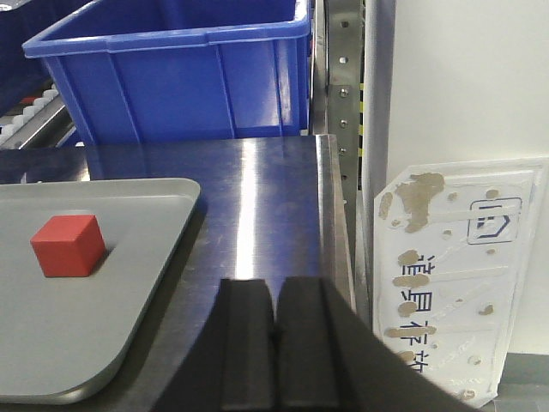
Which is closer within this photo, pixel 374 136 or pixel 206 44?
pixel 206 44

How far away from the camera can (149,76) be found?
1.776ft

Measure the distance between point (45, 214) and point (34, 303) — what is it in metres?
0.139

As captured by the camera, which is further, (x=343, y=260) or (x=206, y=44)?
(x=206, y=44)

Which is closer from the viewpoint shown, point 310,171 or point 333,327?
point 333,327

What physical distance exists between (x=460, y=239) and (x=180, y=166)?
0.604 m

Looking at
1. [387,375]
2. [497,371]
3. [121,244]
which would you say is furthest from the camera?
[497,371]

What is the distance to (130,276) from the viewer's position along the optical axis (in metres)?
0.319

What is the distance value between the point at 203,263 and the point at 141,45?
0.980 ft

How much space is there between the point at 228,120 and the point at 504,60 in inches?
18.60

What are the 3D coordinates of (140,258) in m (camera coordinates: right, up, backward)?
(-0.106, -0.053, -0.338)

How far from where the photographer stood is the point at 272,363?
0.266 ft

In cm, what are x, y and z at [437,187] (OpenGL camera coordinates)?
(30.4, 0.8, -79.8)

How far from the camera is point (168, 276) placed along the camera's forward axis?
12.91 inches

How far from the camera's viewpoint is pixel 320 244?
0.340 m

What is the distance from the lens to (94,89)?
558 mm

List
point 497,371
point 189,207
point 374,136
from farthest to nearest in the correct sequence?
1. point 497,371
2. point 374,136
3. point 189,207

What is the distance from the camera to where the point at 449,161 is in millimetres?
789

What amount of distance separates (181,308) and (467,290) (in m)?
0.777

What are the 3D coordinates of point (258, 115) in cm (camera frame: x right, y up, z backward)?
(-2.1, 10.2, -56.4)

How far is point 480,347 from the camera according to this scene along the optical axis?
976 mm

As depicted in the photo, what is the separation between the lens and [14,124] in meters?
0.725

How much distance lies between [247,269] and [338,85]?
0.416 m
